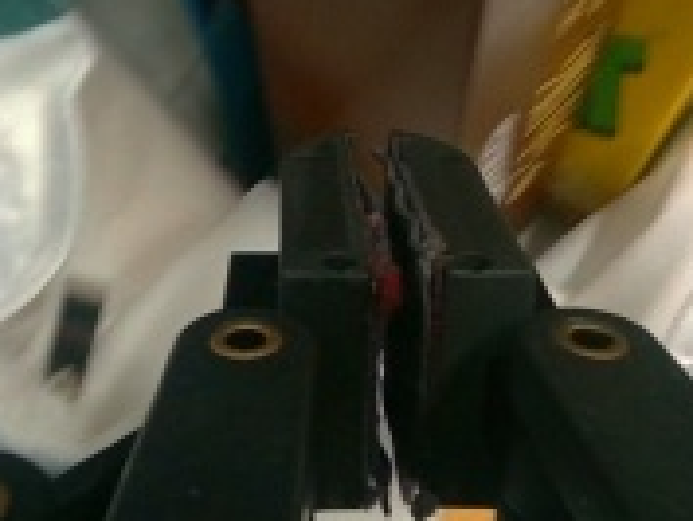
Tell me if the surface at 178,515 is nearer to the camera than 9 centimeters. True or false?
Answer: true
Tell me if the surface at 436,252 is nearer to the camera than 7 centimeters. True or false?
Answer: false
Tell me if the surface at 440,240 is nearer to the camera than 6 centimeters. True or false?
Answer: false
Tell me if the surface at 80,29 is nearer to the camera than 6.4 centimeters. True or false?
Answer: false
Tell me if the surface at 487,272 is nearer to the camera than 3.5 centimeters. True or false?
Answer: false
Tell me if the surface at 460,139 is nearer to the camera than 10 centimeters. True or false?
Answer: false
